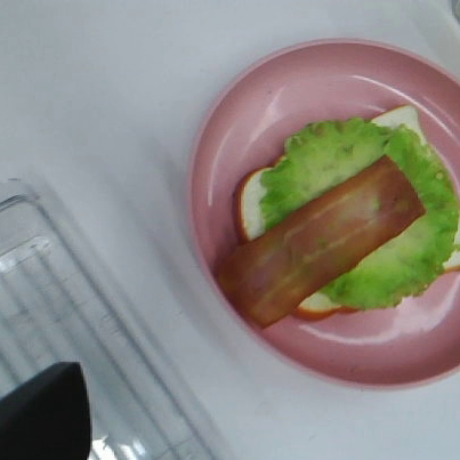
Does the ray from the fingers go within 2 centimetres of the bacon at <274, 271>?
no

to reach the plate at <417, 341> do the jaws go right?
yes

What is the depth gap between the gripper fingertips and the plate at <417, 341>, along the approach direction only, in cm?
Close to 19.1 centimetres.

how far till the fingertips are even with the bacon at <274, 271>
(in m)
Approximately 0.176 metres.

